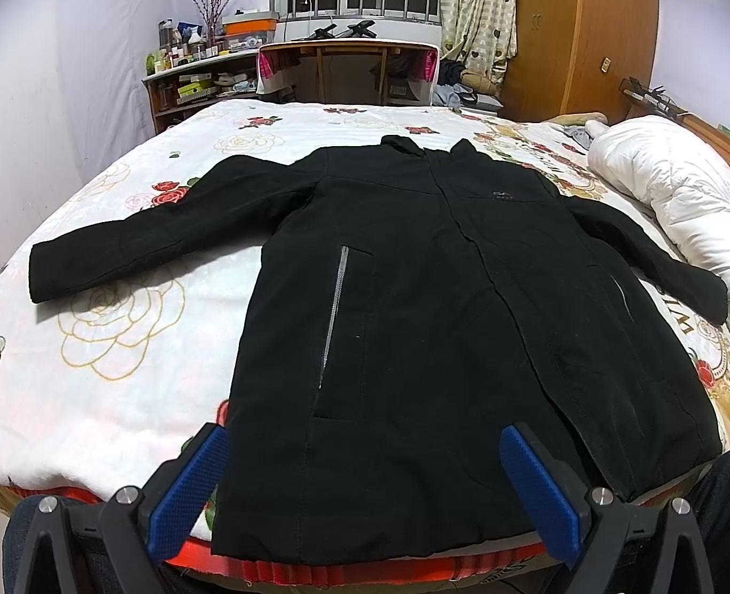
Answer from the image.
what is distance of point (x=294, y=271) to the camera 12.4 inches, roughly.
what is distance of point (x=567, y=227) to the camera 17.6 inches, roughly.
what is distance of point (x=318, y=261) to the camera 12.9 inches, roughly.
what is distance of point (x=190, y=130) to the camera 30.9 inches, roughly.
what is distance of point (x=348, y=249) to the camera 13.5 inches, roughly.
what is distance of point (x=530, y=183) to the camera 21.7 inches, roughly.
